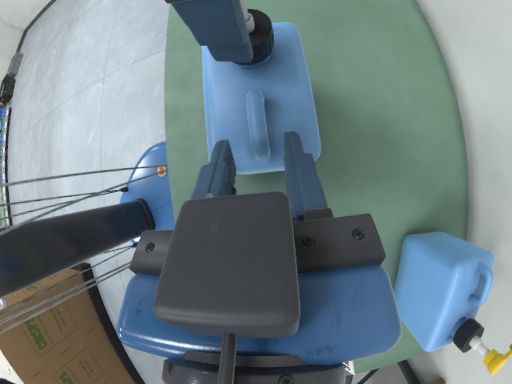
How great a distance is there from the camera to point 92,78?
47.45 inches

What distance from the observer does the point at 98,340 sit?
1145 mm

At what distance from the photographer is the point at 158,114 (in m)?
1.152

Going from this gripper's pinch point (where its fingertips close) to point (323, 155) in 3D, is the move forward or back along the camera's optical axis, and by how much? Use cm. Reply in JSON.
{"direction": "forward", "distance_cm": 19.6}

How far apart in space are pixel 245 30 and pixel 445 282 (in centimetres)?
36.4

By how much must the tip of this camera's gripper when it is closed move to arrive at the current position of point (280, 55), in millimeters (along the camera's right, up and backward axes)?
(23, 108, -27)

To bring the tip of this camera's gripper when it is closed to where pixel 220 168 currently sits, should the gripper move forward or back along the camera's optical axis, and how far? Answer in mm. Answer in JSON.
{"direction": "back", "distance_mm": 32}

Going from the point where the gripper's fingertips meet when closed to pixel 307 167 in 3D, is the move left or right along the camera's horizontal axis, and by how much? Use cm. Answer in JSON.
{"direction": "right", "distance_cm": 2.5}

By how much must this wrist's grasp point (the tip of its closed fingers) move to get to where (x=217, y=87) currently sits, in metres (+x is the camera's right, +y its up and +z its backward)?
(-0.041, 0.075, -0.037)

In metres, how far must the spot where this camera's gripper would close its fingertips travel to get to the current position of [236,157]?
0.046

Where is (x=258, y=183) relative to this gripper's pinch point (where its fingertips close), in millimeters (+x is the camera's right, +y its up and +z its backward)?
(2, -15, -213)

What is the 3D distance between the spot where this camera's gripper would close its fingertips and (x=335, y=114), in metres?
0.257

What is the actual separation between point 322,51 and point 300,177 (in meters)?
0.365

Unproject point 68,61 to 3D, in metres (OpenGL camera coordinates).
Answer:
(-1.893, 1.317, -1.240)

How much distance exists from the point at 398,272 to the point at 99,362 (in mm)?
2213

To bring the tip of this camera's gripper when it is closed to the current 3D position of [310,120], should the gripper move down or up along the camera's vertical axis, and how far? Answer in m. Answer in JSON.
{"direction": "up", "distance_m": 0.037}

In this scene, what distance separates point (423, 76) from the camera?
0.308m

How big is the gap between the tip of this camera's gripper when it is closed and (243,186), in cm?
21.9

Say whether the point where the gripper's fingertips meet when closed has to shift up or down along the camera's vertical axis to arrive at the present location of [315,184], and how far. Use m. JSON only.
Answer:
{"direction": "down", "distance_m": 0.027}

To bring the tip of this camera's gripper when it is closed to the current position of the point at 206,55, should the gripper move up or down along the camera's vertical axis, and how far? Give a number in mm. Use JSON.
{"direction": "up", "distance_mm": 118}
